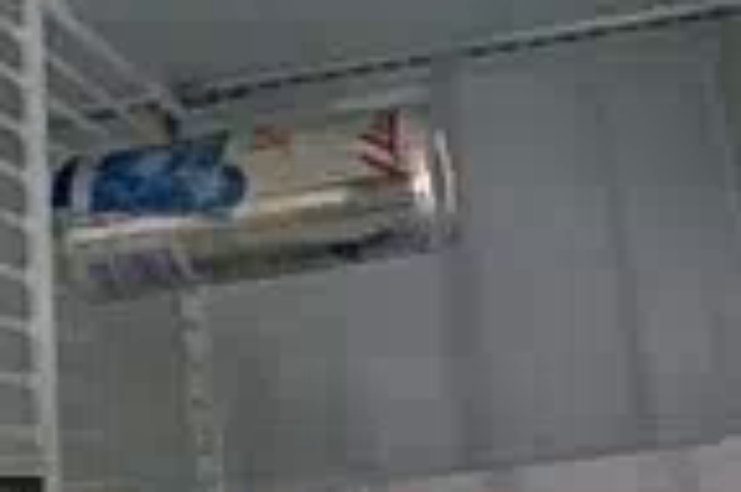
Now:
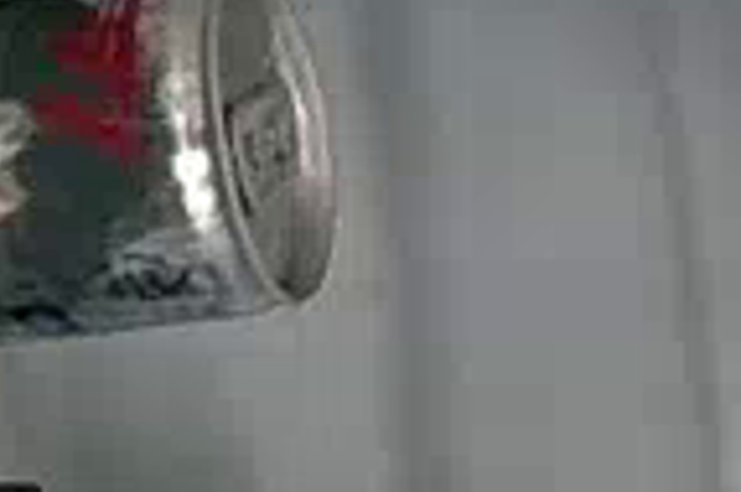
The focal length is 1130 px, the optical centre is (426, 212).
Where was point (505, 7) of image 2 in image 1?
[516, 132]
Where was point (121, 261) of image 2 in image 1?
[388, 222]
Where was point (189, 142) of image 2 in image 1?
[423, 175]
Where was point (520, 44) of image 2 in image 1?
[526, 153]
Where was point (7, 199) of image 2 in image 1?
[343, 196]
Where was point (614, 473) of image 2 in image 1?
[586, 400]
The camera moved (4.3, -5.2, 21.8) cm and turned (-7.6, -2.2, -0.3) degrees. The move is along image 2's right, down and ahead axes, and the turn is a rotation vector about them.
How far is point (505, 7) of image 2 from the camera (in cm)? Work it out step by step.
Same point in image 1: (516, 132)
Lens distortion: small
With the camera's turn undone = (516, 132) rotated by (7.6, 2.2, 0.3) degrees = (563, -21)
Shift in x = 563 − 505 = 58 px
Pixels from centre = 563 − 426 = 137 px
Depth = (focal length × move right − pixels from centre × move ahead) / shift = (1130 × 4.3 − 137 × 21.8) / 58 = (4859 − 2986.6) / 58 = 1872.4 / 58 = 32.3 cm
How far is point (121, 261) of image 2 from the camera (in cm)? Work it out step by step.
Same point in image 1: (388, 222)
Lens distortion: small
With the camera's turn undone = (388, 222) rotated by (7.6, 2.2, 0.3) degrees = (432, 71)
Shift in x = 432 − 121 = 311 px
Pixels from centre = 432 − 426 = 6 px
Depth = (focal length × move right − pixels from centre × move ahead) / shift = (1130 × 4.3 − 6 × 21.8) / 311 = (4859 − 130.8) / 311 = 4728.2 / 311 = 15.2 cm
